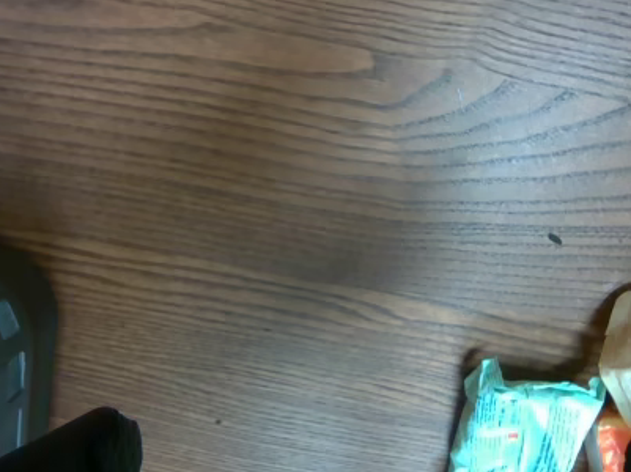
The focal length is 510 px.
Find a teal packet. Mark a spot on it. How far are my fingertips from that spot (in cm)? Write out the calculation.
Where the fingertips would meet: pixel (373, 440), depth: about 9.5 cm
Teal packet: pixel (527, 420), depth: about 26.6 cm
Forward = object depth - fingertip depth = 26.6 - 9.5 = 17.1 cm
Right of the fingertips: about 7.9 cm
Down from the fingertips: about 5.0 cm
Distance = sqrt(forward^2 + right^2 + down^2) = sqrt(17.1^2 + 7.9^2 + 5.0^2) = 19.5 cm
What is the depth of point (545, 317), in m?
0.285
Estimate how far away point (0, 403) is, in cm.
23.2
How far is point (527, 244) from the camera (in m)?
0.276
